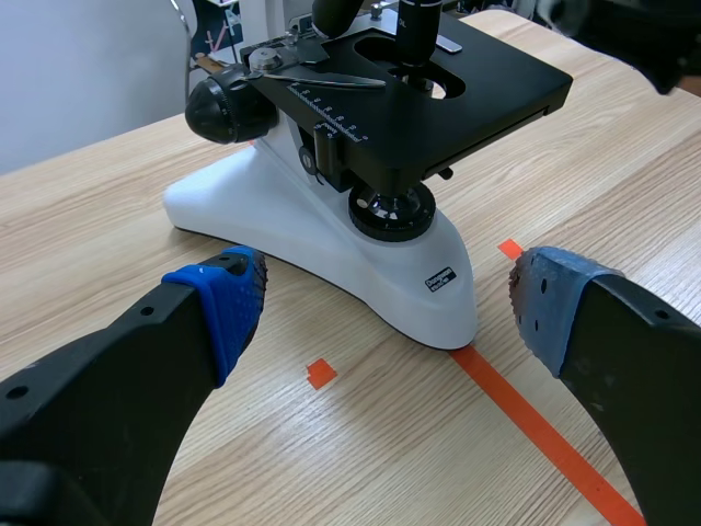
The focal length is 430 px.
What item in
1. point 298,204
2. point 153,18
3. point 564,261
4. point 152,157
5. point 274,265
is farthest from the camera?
point 153,18

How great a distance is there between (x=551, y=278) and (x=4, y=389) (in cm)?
11.4

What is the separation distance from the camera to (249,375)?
0.33 m

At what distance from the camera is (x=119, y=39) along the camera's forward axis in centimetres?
121.9

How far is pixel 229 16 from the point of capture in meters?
1.18

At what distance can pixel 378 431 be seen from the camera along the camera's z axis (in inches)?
11.90

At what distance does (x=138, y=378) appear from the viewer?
8.1 centimetres

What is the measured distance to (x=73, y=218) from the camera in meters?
0.42

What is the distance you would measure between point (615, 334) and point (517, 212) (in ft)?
1.24

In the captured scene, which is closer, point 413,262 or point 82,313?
point 413,262

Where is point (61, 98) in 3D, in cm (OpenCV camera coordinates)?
(-78.3, -46.3, 114.1)

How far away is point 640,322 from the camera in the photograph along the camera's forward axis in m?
0.08

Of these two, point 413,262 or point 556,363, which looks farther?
point 413,262

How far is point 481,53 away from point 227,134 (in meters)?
0.18

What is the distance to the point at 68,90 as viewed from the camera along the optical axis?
114.8 cm

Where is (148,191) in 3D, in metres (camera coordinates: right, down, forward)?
(-0.216, -0.084, 0.450)

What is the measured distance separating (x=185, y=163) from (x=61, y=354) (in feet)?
1.48

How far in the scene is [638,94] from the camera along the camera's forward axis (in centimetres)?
59.2

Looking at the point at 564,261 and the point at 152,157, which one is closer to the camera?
the point at 564,261

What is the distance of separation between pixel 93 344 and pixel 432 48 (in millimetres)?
239

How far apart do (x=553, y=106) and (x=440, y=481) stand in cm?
24.1

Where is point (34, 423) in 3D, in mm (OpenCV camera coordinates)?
(-45, 22, 60)

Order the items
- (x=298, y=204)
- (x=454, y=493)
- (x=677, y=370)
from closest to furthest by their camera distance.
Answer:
(x=677, y=370) → (x=454, y=493) → (x=298, y=204)
